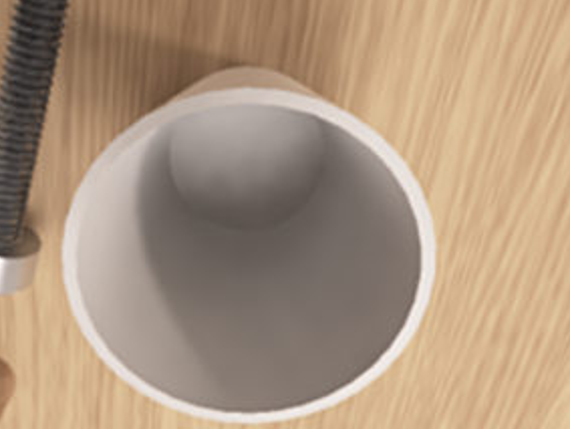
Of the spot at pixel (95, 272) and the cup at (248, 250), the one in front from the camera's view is the spot at pixel (95, 272).
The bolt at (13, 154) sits 214mm from the camera.
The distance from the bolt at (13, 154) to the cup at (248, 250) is 83mm.
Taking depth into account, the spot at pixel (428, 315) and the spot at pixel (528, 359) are 49mm apart.
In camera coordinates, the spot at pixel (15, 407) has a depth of 275mm.
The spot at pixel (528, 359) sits 280mm from the camera.
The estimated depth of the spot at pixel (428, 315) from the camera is 269mm.
